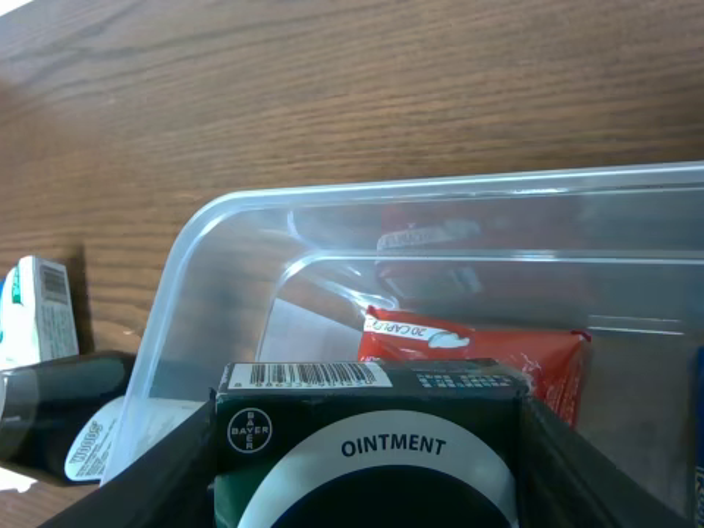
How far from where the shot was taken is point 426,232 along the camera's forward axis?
0.353 ft

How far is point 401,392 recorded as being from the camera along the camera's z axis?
0.270 ft

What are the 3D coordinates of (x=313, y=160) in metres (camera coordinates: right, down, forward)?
(-0.019, -0.053, 0.243)

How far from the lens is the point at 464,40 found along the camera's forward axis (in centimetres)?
22.1

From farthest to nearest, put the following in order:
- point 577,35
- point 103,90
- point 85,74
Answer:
1. point 85,74
2. point 103,90
3. point 577,35

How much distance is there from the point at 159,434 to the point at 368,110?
0.179 meters

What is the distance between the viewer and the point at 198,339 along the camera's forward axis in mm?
116

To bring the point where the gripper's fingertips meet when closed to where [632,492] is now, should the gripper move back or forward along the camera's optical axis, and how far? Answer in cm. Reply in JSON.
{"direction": "back", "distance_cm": 3.6}

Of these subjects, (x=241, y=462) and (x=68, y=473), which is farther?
(x=68, y=473)

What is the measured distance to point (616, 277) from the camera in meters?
0.118

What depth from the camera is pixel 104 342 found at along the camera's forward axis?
10.91 inches

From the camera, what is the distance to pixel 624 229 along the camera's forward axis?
0.294ft

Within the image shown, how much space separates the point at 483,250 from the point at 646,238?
0.035 m

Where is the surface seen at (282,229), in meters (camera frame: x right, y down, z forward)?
(-0.017, -0.008, 0.118)

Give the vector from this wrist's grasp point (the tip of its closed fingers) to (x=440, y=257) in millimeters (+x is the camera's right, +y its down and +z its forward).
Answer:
(18, -36, 28)

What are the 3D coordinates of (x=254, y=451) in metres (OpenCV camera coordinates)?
(-0.016, 0.031, 0.079)

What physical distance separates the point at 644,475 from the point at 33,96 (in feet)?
1.703

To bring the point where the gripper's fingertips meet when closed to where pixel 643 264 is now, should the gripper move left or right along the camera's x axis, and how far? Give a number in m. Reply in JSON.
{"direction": "right", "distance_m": 0.063}

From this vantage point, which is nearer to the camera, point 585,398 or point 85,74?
point 585,398

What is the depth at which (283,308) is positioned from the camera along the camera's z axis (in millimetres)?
136

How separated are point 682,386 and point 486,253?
0.264 feet

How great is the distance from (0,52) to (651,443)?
2.109 feet

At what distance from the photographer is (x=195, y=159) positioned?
290 millimetres

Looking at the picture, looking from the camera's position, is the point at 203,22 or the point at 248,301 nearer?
the point at 248,301

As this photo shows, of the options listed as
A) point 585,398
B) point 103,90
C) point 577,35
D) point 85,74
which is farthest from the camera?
point 85,74

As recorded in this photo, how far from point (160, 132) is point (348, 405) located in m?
0.289

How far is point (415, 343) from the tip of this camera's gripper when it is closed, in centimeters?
5.1
